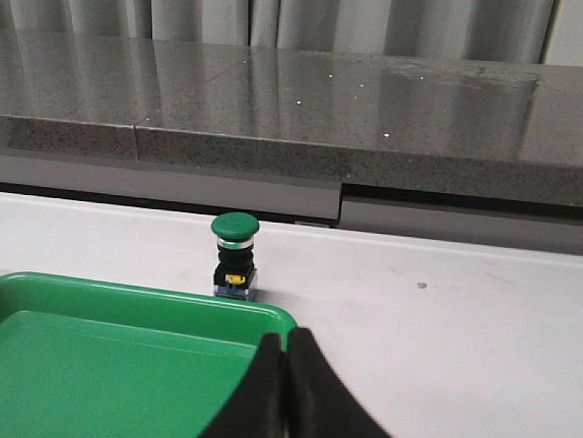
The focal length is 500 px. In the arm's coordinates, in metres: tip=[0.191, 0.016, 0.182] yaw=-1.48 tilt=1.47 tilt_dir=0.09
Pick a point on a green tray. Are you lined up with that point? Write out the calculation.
Green tray: at (91, 380)
Where the gripper would land if lowered straight down: below the image
Error right in the image ≈ -0.129 m
Error up in the image ≈ 0.173 m
Image right, in the arm's axes = (cos(yaw), sin(yaw)) = (cos(-1.48), sin(-1.48)) = (0.091, -0.996)
Image up, in the arm's axes = (-sin(yaw), cos(yaw)) = (0.996, 0.091)
Move = error right * image right + error up * image up = -0.129 * (0.091, -0.996) + 0.173 * (0.996, 0.091) = (0.161, 0.144) m
Target = tip + move = (0.191, 0.016) + (0.161, 0.144) = (0.352, 0.160) m
Distance to move = sqrt(0.161^2 + 0.144^2) = 0.216 m
Lined up (within 0.02 m)? 0.216 >= 0.02, so no
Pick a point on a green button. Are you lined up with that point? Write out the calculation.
Green button: at (236, 226)
Where the gripper would land if lowered straight down: below the image
Error right in the image ≈ -0.037 m
Error up in the image ≈ 0.262 m
Image right, in the arm's axes = (cos(yaw), sin(yaw)) = (cos(-1.48), sin(-1.48)) = (0.091, -0.996)
Image up, in the arm's axes = (-sin(yaw), cos(yaw)) = (0.996, 0.091)
Move = error right * image right + error up * image up = -0.037 * (0.091, -0.996) + 0.262 * (0.996, 0.091) = (0.258, 0.061) m
Target = tip + move = (0.191, 0.016) + (0.258, 0.061) = (0.449, 0.077) m
Distance to move = sqrt(0.258^2 + 0.061^2) = 0.265 m
Lined up (within 0.02 m)? 0.265 >= 0.02, so no
